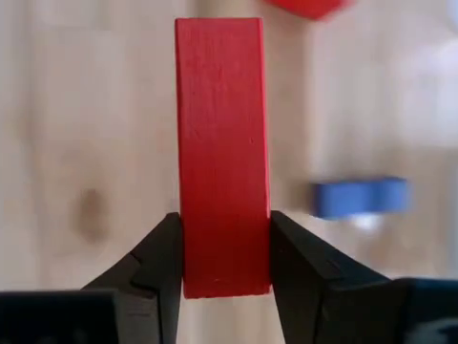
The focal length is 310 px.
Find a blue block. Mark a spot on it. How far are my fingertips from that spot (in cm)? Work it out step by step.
Where the fingertips would meet: at (222, 225), depth ≈ 10.9 cm
Blue block: at (343, 197), depth ≈ 21.5 cm
Forward = object depth - fingertip depth = 21.5 - 10.9 = 10.6 cm
Right of the fingertips ≈ 9.5 cm
Down from the fingertips ≈ -0.1 cm
Distance = √(forward² + right² + down²) = √(10.6² + 9.5² + (-0.1)²) = 14.2 cm
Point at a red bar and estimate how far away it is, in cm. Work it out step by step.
Location: (219, 46)
Edge pixels: (218, 19), (228, 295)
Size in pixels = √((228 - 218)² + (295 - 19)²) = 276 px
Real size ≈ 8.4 cm
Depth = focal length · real size / size in pixels = 310 · 8.4 / 276 = 9.4 cm
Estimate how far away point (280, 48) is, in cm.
21.0
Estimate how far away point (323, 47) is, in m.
0.221
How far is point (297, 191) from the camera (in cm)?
22.1
